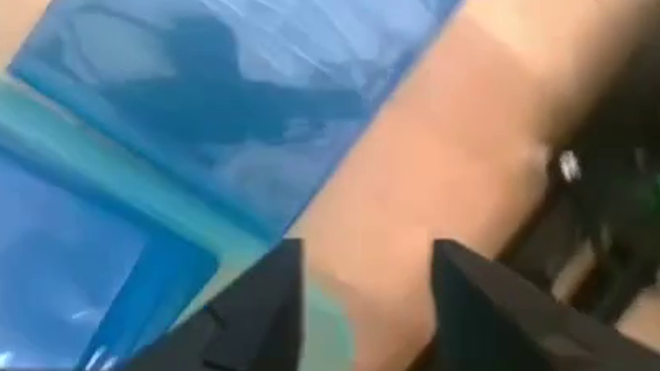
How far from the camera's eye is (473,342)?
8.7cm

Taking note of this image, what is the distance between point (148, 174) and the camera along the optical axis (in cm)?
23.4

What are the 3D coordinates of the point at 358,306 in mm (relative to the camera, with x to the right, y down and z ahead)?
(14, 61, 274)

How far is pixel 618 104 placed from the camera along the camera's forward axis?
268mm

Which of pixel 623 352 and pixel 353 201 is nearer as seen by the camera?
pixel 623 352

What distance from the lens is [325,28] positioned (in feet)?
0.781

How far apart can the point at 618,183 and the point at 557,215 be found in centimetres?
3.2

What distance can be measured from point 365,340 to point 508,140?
12.6 centimetres

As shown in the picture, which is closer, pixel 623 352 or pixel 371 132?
pixel 623 352

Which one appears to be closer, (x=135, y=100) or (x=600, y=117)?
(x=135, y=100)

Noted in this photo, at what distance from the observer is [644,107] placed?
0.261 meters

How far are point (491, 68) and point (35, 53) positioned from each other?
8.15 inches

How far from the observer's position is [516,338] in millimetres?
73

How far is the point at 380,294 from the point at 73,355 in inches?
5.81

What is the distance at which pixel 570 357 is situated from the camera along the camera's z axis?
64 millimetres

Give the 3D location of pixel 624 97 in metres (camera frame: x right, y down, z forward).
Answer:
(0.144, -0.043, 0.267)

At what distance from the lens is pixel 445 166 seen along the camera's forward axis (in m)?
0.270

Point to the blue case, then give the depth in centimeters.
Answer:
[260, 33], 23.1 centimeters
